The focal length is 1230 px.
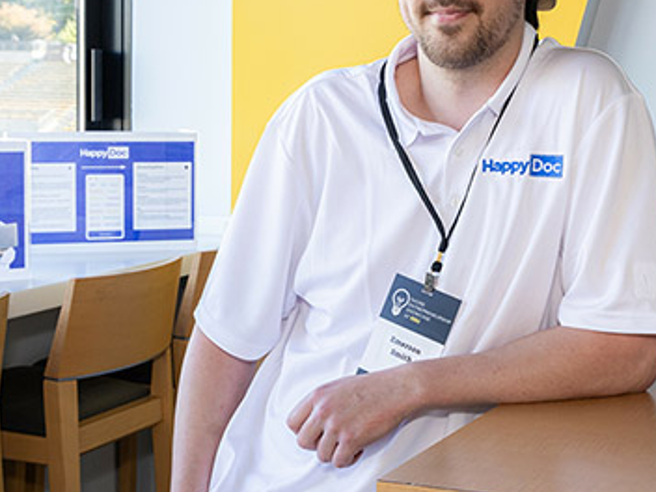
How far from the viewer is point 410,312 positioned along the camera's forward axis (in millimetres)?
1612

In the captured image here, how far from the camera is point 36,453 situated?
2773mm

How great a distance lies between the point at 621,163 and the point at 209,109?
2577 millimetres

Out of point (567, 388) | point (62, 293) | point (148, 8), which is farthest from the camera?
point (148, 8)

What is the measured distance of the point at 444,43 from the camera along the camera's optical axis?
170 cm

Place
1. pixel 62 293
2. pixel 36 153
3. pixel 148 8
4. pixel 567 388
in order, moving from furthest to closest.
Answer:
pixel 148 8, pixel 36 153, pixel 62 293, pixel 567 388

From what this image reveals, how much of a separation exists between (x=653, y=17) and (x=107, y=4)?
1.92 metres

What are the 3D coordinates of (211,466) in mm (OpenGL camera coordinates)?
(-170, -324, -1822)

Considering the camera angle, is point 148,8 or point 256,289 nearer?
point 256,289

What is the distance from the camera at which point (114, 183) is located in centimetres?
354

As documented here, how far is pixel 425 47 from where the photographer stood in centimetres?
172

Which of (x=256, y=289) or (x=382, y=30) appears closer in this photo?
(x=256, y=289)

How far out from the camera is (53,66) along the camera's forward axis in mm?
4043

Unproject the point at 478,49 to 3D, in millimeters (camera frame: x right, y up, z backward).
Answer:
(208, 273, -1696)

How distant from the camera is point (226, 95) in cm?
399

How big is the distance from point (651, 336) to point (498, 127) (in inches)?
13.7

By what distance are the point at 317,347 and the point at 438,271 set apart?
216mm

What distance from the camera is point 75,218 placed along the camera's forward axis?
138 inches

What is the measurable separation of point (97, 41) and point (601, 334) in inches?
116

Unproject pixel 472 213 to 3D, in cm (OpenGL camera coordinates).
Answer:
(19, 4, -162)

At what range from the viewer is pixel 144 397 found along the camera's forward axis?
307 centimetres

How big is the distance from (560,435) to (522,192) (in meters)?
0.39

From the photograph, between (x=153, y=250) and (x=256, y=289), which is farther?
(x=153, y=250)
